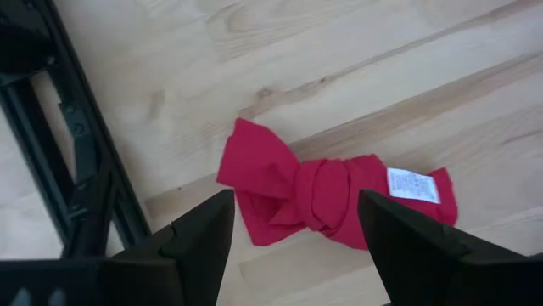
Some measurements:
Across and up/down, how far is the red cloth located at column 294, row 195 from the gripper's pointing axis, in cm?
right: 0.7 cm; down: 5.4 cm
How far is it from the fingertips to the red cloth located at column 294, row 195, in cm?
~11.9 cm
